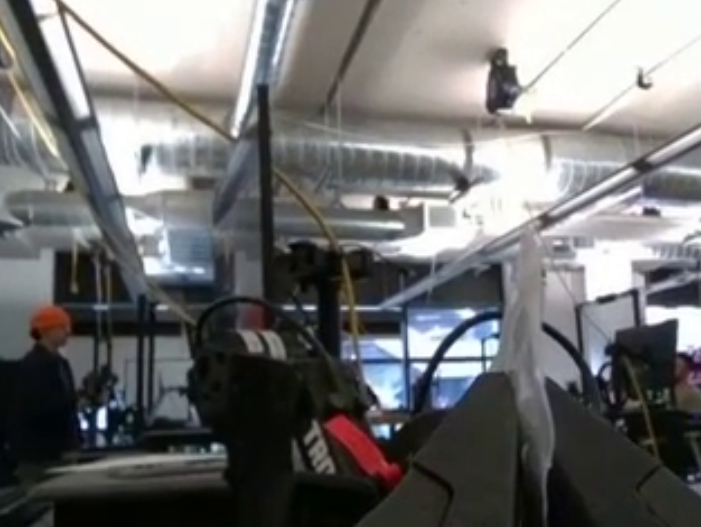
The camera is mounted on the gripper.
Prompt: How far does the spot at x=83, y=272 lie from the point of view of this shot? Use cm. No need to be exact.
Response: That's 570 cm.

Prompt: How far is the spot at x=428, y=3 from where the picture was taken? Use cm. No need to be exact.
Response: Looks like 360 cm.

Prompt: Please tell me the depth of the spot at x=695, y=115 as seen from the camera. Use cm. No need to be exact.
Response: 445 cm.

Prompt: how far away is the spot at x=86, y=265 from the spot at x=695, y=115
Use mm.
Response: Around 4455 mm.

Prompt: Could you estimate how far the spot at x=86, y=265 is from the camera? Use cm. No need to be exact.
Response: 570 cm from the camera.

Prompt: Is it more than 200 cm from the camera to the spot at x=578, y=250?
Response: yep

